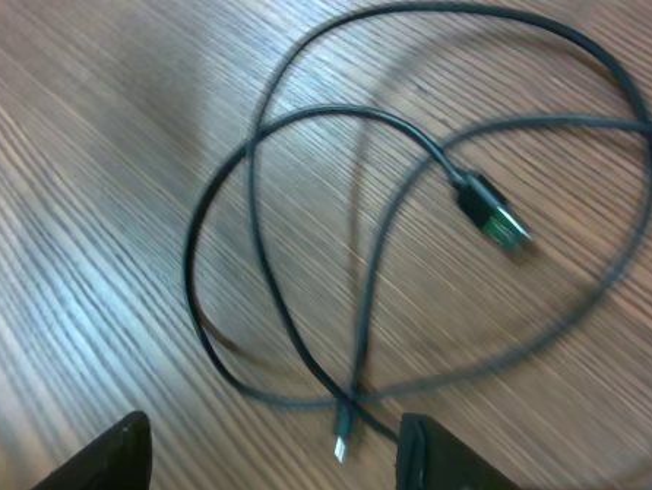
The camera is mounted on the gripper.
[INFO] offset from gripper axis to the small plug at (480, 199): Right by 7 centimetres, up by 2 centimetres
[INFO] TCP approach offset of the small plug at (480, 199): 10 centimetres
